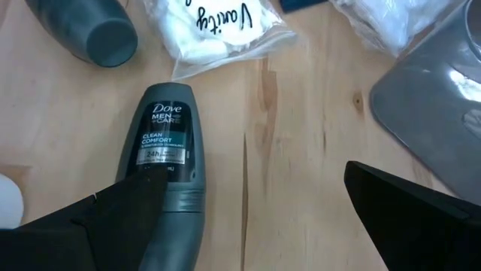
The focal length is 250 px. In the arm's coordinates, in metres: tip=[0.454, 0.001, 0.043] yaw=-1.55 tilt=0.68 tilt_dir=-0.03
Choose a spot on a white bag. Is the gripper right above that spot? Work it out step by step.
White bag: pixel (210, 30)
Going straight down, the gripper lands at: (252, 187)
Offset right in the image ≈ -0.028 m
Offset up in the image ≈ 0.096 m
Image right, in the arm's axes = (cos(yaw), sin(yaw)) = (cos(-1.55), sin(-1.55)) = (0.021, -1.000)
Image up, in the arm's axes = (-sin(yaw), cos(yaw)) = (1.000, 0.021)
Move = offset right × image right + offset up × image up = -0.028 × (0.021, -1.000) + 0.096 × (1.000, 0.021) = (0.095, 0.030) m
Target = tip + move = (0.454, 0.001) + (0.095, 0.030) = (0.549, 0.031) m
Length of the move = √(0.095² + 0.030²) = 0.100 m
Lined up (within 0.02 m)? 0.100 ≥ 0.02, so no
